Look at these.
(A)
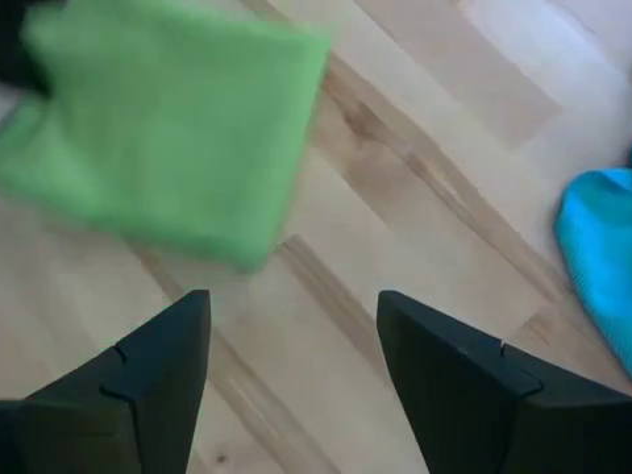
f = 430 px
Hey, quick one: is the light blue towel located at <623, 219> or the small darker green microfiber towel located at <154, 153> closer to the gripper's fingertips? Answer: the small darker green microfiber towel
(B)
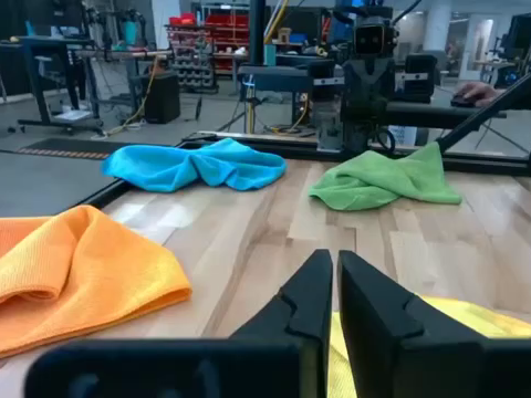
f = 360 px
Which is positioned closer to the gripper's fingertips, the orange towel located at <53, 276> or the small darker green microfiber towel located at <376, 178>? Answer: the orange towel
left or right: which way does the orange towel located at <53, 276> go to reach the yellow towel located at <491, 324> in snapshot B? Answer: right
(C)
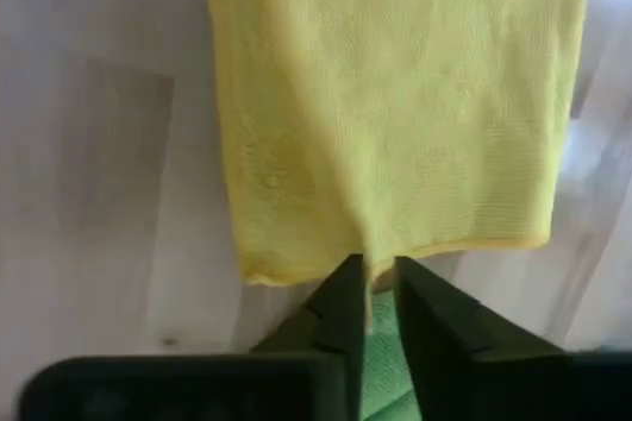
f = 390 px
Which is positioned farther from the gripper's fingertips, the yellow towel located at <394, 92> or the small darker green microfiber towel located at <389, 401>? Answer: the small darker green microfiber towel
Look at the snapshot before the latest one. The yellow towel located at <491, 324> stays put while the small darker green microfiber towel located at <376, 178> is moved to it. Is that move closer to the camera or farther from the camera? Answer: closer
